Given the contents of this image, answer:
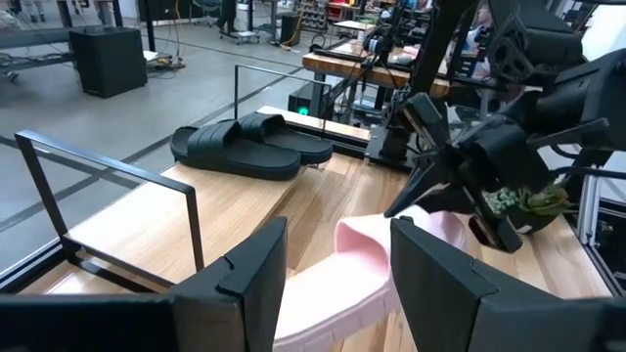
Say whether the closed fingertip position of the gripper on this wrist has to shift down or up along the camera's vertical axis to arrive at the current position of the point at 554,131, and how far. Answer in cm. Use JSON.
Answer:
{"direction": "up", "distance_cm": 6.4}

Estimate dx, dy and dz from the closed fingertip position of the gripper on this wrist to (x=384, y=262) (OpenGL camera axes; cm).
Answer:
(5.4, -5.8, -18.2)

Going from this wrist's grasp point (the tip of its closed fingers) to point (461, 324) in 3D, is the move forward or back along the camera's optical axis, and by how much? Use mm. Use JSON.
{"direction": "back", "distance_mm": 49}

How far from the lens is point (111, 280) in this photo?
0.394 metres

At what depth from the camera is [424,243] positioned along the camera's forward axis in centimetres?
8.1

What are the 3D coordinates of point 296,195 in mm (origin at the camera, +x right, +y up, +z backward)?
(-35, -31, -605)

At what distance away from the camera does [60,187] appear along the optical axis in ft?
6.442

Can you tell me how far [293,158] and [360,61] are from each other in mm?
1458

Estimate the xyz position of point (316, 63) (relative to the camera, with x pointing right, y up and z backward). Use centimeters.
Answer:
(0.8, 66.2, -181.2)

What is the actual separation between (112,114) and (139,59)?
0.933 meters

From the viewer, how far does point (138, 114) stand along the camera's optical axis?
9.798ft

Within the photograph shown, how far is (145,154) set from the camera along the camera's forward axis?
239.4 cm

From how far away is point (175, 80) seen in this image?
3955 millimetres

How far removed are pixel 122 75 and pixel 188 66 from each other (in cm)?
133.6

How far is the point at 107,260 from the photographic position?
1.315 ft

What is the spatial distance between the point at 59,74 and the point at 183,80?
1353 millimetres

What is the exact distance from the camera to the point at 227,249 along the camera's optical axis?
401 mm

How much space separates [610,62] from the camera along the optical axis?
276 mm

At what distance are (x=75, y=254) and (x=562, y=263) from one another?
0.753 metres

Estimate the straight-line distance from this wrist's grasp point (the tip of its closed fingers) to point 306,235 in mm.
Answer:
410

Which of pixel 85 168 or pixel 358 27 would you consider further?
pixel 85 168

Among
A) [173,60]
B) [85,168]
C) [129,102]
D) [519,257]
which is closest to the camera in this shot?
[519,257]

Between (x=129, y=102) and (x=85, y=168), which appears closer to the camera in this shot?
(x=85, y=168)

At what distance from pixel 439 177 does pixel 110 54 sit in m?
3.777

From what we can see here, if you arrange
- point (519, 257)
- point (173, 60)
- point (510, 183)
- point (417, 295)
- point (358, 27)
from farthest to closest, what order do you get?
1. point (173, 60)
2. point (358, 27)
3. point (519, 257)
4. point (510, 183)
5. point (417, 295)

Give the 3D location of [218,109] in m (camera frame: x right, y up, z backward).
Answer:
(-1.022, 0.739, -3.354)

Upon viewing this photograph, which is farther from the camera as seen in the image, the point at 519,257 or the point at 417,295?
the point at 519,257
